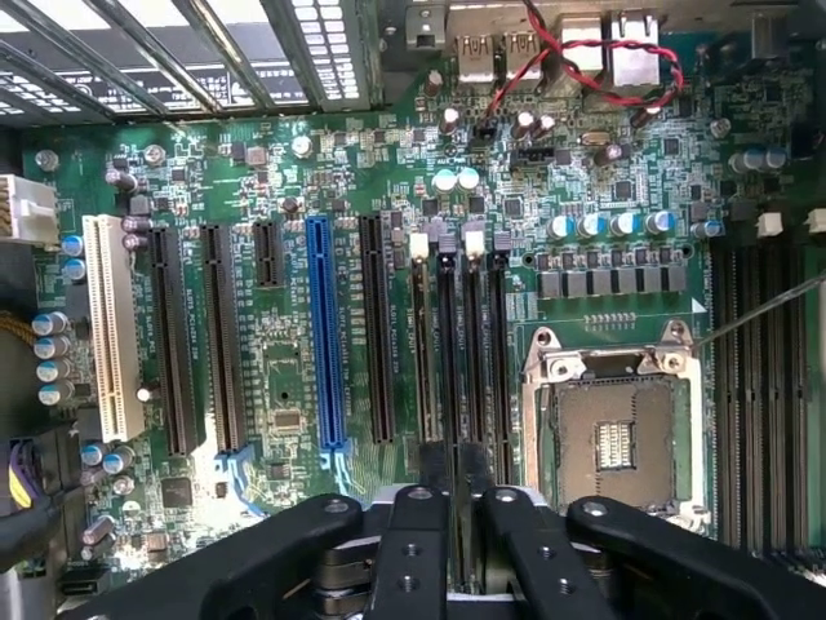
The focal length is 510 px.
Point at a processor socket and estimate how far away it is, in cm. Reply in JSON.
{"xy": [613, 433], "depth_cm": 21.3}
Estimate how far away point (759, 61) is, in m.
0.188
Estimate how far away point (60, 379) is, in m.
0.201
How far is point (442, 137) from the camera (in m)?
0.206
